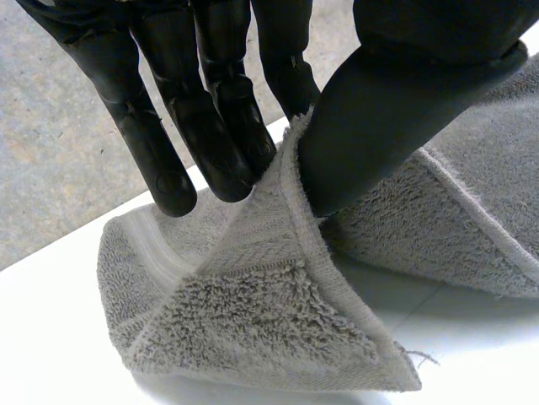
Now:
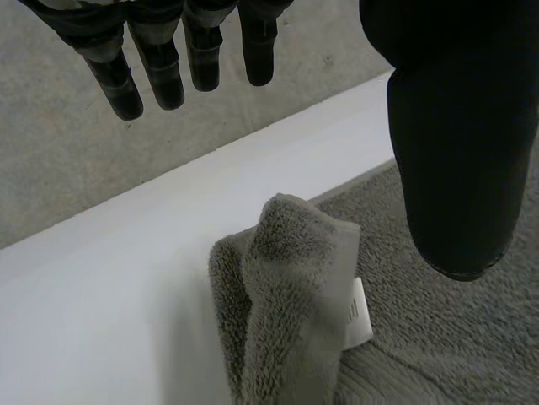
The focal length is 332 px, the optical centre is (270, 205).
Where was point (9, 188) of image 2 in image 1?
out of view
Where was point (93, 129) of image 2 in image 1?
[68, 156]
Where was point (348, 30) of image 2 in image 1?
[311, 43]
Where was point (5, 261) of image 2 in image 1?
out of view
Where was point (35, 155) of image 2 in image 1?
[11, 186]
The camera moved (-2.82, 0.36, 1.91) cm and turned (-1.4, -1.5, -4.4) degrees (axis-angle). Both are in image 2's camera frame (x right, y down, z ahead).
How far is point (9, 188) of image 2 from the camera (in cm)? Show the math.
Match in image 1: out of view, so can't triangulate
Estimated depth ≈ 51.7 cm
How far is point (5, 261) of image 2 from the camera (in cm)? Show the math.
Match in image 1: out of view, so can't triangulate
Estimated depth ≈ 49.3 cm
